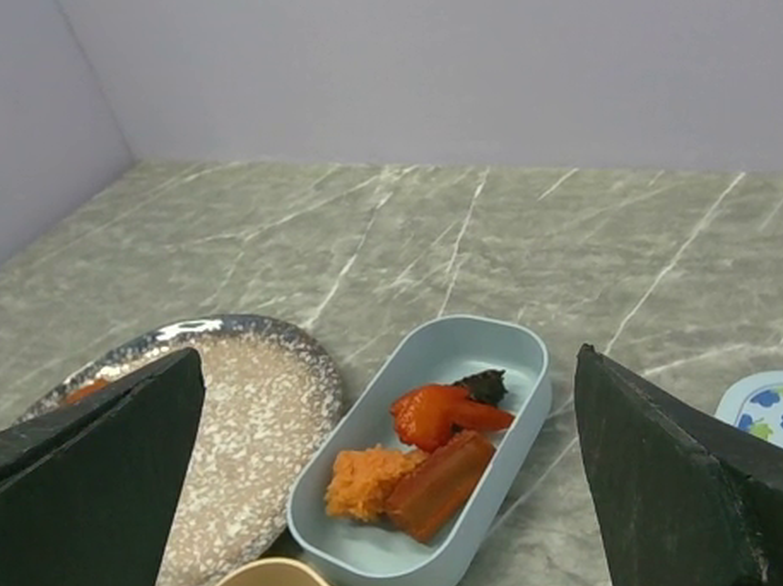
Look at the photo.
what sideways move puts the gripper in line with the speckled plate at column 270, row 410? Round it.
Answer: Left: 9 centimeters.
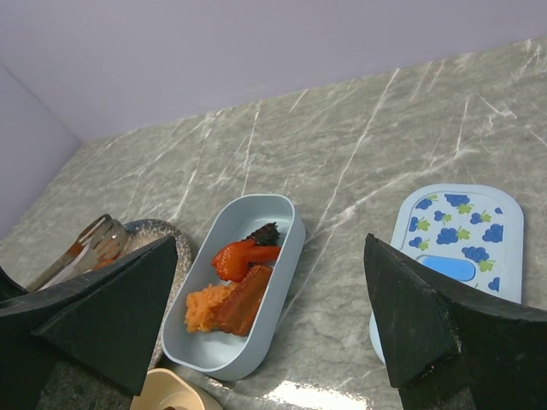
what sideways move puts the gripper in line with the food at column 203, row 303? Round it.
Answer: Left: 7 centimeters.
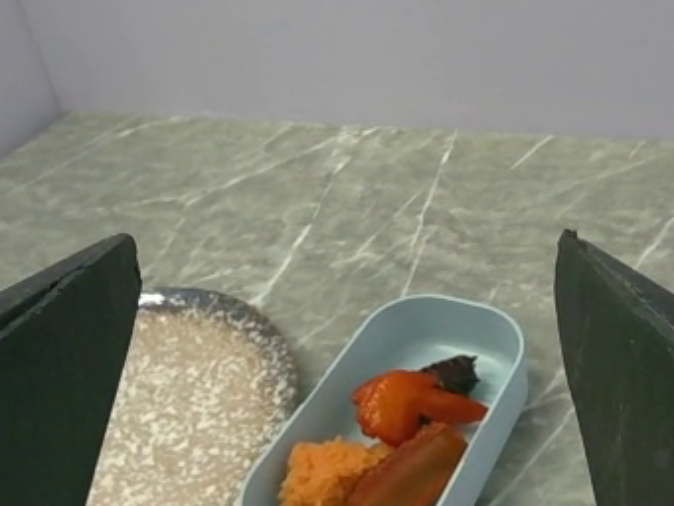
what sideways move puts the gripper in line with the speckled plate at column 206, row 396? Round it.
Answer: Left: 10 centimeters.
